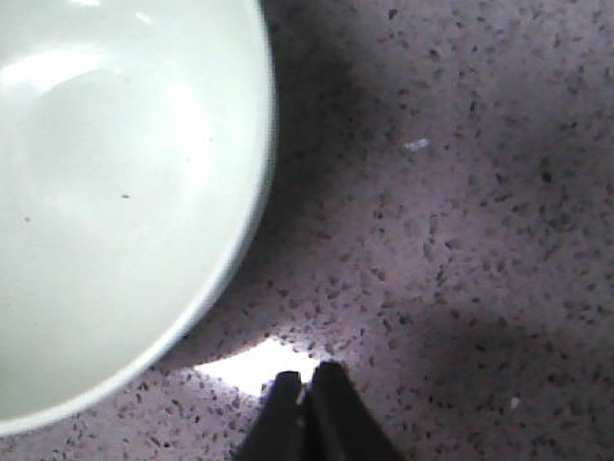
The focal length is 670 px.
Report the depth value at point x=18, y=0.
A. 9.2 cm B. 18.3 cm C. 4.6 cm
B.
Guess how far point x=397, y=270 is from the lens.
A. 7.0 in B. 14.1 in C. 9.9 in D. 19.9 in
A.
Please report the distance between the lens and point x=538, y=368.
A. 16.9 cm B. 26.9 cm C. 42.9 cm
A.
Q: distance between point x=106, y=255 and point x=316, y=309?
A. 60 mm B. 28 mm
A.
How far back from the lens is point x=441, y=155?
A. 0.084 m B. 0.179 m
B.
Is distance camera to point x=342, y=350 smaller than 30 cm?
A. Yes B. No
A.
